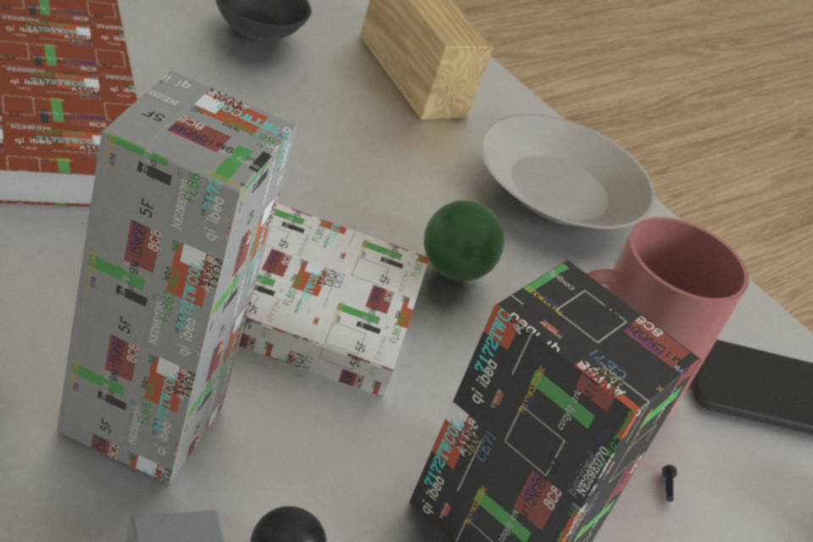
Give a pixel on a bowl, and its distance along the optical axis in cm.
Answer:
(265,17), 108.0 cm

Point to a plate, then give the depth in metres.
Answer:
[566,171], 1.026 metres

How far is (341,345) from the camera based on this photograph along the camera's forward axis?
765 mm

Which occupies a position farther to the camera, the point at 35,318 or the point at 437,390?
the point at 437,390

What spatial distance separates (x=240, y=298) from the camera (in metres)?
0.650

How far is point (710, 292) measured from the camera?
0.823m

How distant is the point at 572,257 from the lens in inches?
37.16

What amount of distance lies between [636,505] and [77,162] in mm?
421

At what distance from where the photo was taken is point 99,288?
61.5 cm

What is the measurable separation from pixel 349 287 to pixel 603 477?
246mm

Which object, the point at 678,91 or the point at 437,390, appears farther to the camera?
the point at 678,91

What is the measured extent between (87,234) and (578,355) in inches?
9.59

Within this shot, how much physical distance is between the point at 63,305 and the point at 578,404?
1.091ft

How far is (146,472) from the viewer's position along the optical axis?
0.680 meters

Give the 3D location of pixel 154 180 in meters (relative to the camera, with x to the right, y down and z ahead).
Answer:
(-0.114, -0.041, 0.566)

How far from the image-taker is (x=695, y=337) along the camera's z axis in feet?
2.541

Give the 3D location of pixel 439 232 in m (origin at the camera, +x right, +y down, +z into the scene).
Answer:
(0.023, -0.026, 0.852)

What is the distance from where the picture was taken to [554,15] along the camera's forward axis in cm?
294.2

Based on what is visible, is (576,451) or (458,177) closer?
(576,451)
